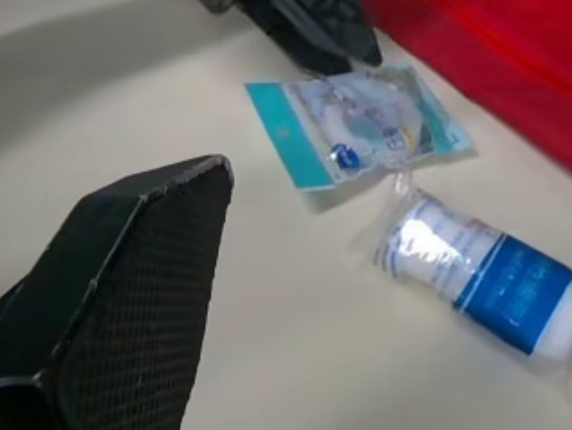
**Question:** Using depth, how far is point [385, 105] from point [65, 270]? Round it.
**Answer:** 30 centimeters

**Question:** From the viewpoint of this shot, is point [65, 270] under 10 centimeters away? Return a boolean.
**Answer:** True

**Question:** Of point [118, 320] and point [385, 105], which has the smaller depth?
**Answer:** Point [118, 320]

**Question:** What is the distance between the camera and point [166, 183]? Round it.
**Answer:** 9 centimeters

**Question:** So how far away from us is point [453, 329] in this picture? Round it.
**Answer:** 29 centimeters

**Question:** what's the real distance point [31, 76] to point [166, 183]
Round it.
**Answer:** 34 centimeters

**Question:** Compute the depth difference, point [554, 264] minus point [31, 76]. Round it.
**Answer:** -13 centimeters

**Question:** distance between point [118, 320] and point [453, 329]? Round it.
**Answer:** 23 centimeters

